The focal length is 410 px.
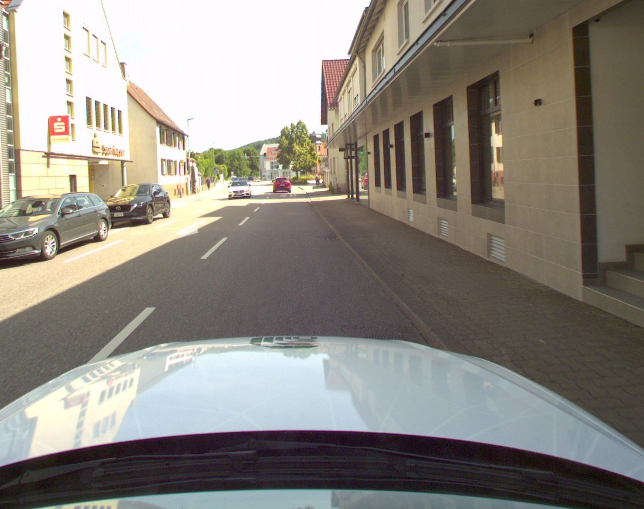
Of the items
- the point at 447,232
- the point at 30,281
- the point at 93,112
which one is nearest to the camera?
the point at 30,281

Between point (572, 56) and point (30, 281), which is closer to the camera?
point (572, 56)

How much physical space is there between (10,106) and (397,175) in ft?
45.1

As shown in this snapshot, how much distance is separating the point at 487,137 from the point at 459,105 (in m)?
1.47

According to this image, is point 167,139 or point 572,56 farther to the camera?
point 167,139

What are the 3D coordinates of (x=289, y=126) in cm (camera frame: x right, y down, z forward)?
(-587, -2256, 7148)

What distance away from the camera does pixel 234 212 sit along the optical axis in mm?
18899

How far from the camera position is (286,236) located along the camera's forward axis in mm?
11138

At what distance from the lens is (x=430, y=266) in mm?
6660

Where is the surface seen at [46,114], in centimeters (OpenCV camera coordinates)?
(-1115, -548, 1492)

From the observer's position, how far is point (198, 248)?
362 inches

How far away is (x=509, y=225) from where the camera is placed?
6070 mm

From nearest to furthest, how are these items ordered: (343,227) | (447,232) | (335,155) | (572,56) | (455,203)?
(572,56), (455,203), (447,232), (343,227), (335,155)

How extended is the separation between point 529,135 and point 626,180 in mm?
1650

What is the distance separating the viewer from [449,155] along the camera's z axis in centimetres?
857

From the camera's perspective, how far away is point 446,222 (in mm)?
8708

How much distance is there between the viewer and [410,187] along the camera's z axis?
37.8 feet

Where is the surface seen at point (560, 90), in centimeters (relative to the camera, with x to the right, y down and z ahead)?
(277, -191, 491)

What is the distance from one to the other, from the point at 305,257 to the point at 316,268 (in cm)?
100

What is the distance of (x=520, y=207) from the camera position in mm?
5765

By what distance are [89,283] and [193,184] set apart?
39.5 meters

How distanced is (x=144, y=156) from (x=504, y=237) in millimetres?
30828

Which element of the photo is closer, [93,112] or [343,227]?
[343,227]
